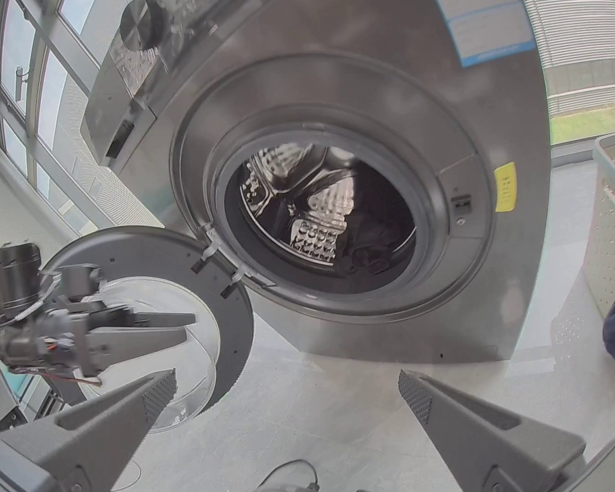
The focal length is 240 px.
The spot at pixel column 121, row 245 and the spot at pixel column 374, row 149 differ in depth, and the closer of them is the spot at pixel column 374, row 149.
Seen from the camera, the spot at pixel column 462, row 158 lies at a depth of 19.9 cm.
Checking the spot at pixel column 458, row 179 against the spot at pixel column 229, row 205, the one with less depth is the spot at pixel column 458, row 179.
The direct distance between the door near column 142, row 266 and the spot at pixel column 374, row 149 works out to 37.6 cm.
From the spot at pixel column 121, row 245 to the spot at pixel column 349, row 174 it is 49.4 cm.
